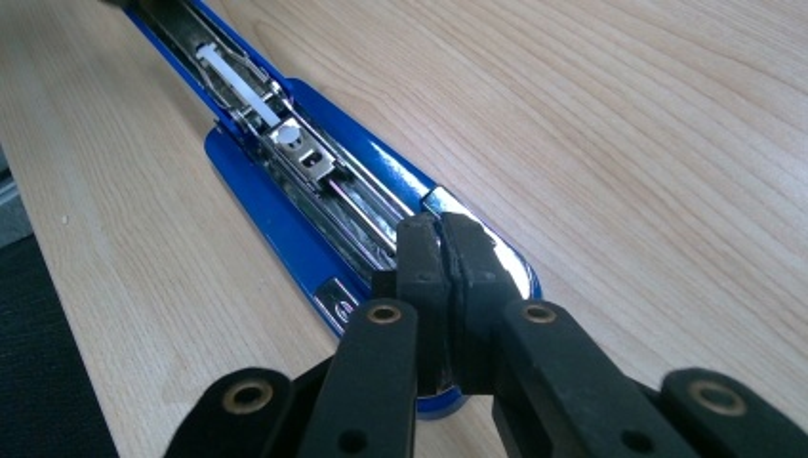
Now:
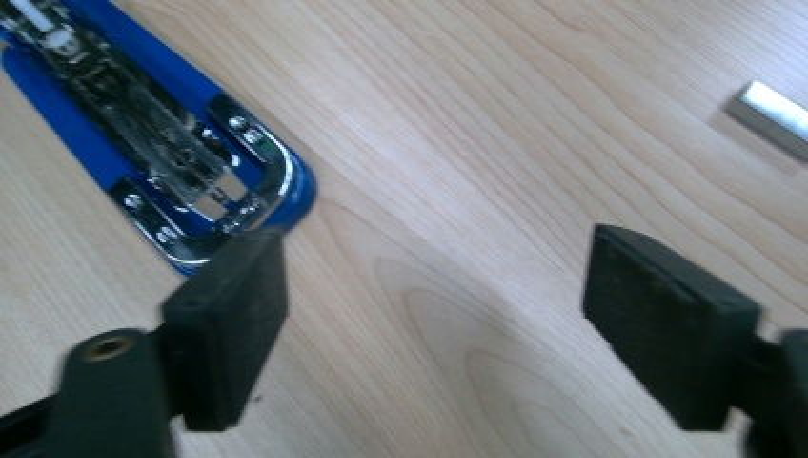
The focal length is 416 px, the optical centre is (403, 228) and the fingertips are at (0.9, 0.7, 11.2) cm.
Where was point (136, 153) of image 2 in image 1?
[347, 249]
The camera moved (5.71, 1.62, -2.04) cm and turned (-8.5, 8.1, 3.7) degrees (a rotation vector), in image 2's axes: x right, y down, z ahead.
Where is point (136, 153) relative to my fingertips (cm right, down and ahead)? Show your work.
Same point in image 1: (347, 249)
Lens distortion: small
Corrected for the turn = (347, 249) rotated by (8.5, -8.1, -3.7) degrees = (285, 192)
Shift in x = 285 − 136 = 149 px
Pixels from centre = 285 − 403 = -118 px
Depth = (focal length × move right − pixels from centre × move ahead) / shift = (416 × 5.71 − (-118) × (-2.04)) / 149 = (2375.36 − 240.72) / 149 = 2134.64 / 149 = 14.3 cm
Right of the camera = (x − centre x) × depth / focal length = (136 − 403) × 14.3 / 416 = -9.2 cm
Down from the camera = (y − centre y) × depth / focal length = (153 − 228) × 14.3 / 416 = -2.6 cm
From the fingertips = (right, down, depth) − fingertips = (-9.2, -2.6, 14.3) − (0.9, 0.7, 11.2) = (-10.1, -3.3, 3.1) cm
Is that point where the fingertips would close? no
